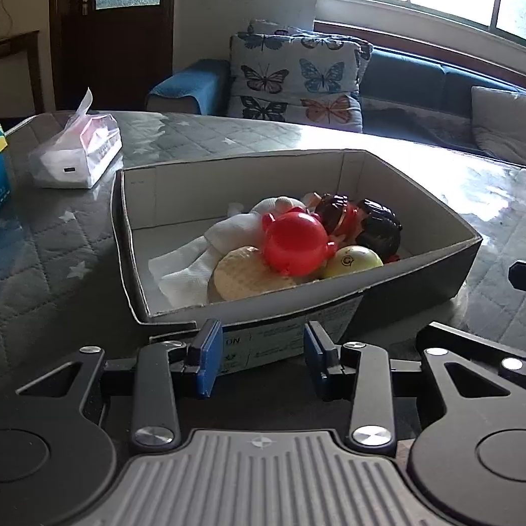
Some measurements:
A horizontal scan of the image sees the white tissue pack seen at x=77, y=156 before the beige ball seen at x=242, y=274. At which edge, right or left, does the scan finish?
right
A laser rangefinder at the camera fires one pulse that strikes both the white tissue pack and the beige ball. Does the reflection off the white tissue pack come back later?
yes
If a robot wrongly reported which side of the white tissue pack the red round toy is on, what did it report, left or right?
left
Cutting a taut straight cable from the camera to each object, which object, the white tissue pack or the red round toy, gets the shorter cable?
the red round toy
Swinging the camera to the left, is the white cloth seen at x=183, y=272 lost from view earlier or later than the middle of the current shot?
later
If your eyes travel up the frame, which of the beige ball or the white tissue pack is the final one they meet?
the white tissue pack
